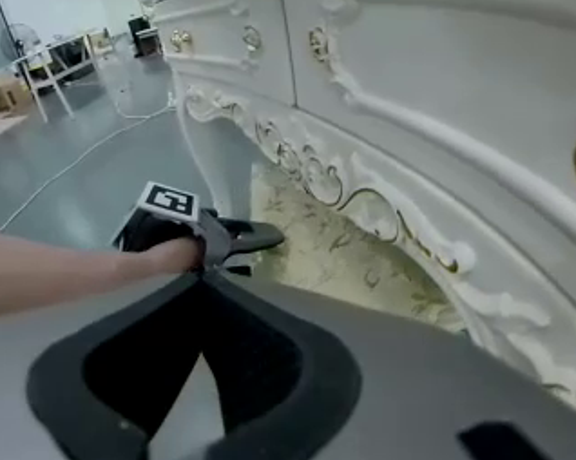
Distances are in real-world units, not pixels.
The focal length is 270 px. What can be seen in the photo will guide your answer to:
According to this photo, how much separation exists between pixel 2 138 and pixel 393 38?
11.761 feet

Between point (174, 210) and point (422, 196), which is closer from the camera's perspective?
point (422, 196)

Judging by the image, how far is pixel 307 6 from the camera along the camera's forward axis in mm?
143

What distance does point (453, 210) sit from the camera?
0.14 m

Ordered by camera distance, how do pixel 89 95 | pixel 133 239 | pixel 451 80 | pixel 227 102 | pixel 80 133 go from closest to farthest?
1. pixel 451 80
2. pixel 133 239
3. pixel 227 102
4. pixel 80 133
5. pixel 89 95

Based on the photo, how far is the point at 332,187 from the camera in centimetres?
22.6

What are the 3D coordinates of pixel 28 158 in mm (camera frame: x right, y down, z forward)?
(-1983, -424, 1464)

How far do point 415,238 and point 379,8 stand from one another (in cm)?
12.7

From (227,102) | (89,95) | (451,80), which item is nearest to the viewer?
(451,80)

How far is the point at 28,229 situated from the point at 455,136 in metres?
1.57

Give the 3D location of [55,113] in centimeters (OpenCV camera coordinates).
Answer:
(-254.5, -116.4, 211.3)

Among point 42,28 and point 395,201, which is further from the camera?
point 42,28

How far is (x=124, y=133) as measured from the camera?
1588 mm

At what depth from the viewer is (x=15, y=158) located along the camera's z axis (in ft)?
4.83

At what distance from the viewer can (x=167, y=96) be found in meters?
1.97

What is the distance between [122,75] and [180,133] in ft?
8.28

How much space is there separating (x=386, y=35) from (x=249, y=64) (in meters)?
0.15

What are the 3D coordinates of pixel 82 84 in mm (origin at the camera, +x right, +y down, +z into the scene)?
(-2955, -2013, 2839)

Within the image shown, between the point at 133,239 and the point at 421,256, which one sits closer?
the point at 421,256

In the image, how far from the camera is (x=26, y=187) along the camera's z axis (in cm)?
121.2

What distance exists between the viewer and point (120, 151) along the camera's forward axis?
1.42m

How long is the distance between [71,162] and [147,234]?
170.0cm

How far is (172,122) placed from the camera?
161.5cm
